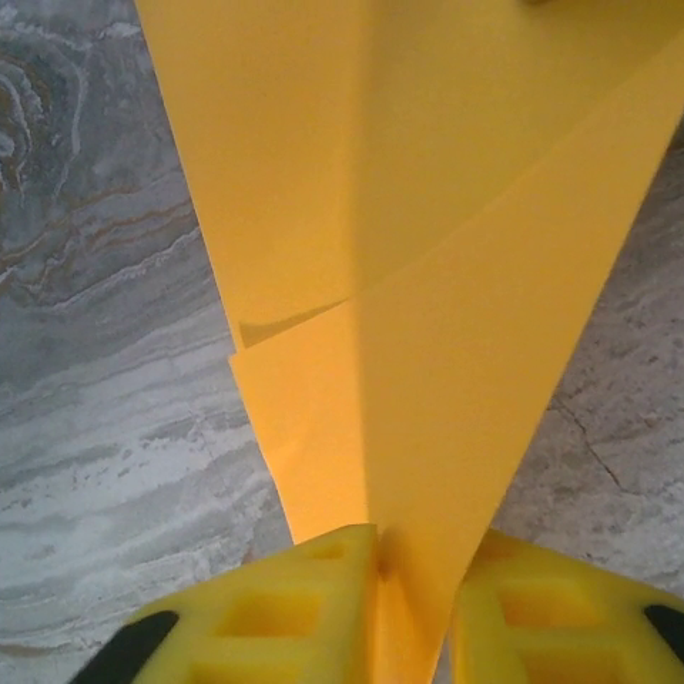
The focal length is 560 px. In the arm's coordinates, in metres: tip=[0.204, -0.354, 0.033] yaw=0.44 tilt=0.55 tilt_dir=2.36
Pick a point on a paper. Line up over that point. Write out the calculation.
Paper: pixel (463, 285)
Going straight down, the gripper lands at: (406, 553)
Error right in the image ≈ 0.010 m
Error up in the image ≈ 0.044 m
Image right, in the arm's axes = (cos(yaw), sin(yaw)) = (cos(0.44), sin(0.44)) = (0.905, 0.426)
Image up, in the arm's axes = (-sin(yaw), cos(yaw)) = (-0.426, 0.905)
Move = error right * image right + error up * image up = 0.010 * (0.905, 0.426) + 0.044 * (-0.426, 0.905) = (-0.010, 0.044) m
Target = tip + move = (0.204, -0.354) + (-0.010, 0.044) = (0.194, -0.310) m
Distance to move = sqrt((-0.010)^2 + 0.044^2) = 0.045 m
Lined up to begin with (within 0.02 m)? 0.045 >= 0.02, so no
